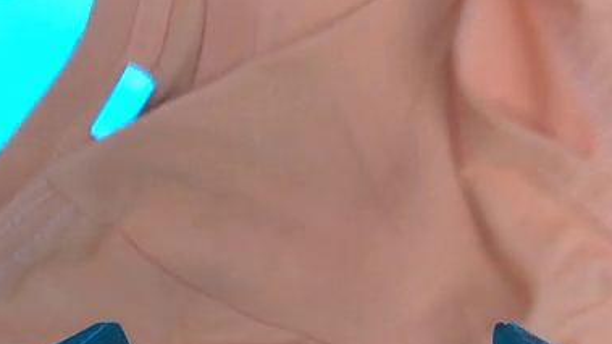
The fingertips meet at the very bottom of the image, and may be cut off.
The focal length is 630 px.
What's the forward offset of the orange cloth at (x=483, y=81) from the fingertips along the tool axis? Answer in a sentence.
Ignoring sideways offset, the orange cloth at (x=483, y=81) is ahead of the fingertips along the tool axis by 11.9 cm.

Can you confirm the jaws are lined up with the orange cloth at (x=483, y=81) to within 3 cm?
No

